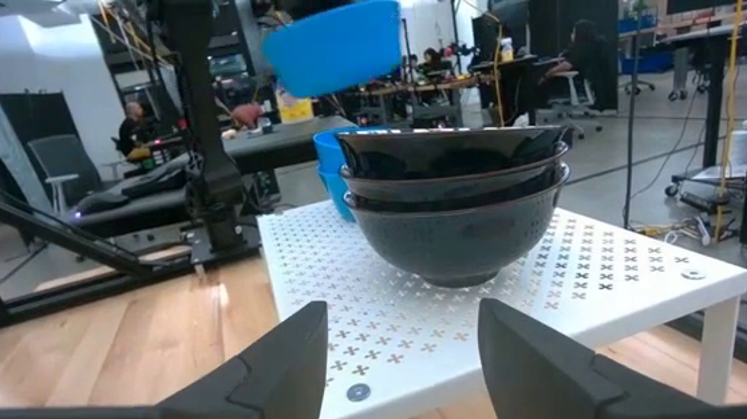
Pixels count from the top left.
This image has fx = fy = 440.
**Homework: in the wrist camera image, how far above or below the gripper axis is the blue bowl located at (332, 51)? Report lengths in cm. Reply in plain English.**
In the gripper frame, the vertical correction needed to align with the blue bowl located at (332, 51) is 7.6 cm up.

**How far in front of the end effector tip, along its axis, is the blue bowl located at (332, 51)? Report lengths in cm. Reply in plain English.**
Along where the gripper points, the separation between its tips and the blue bowl located at (332, 51) is 23.8 cm.

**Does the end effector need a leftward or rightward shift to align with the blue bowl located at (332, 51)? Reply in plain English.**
For alignment with the blue bowl located at (332, 51), the direction of travel is left.

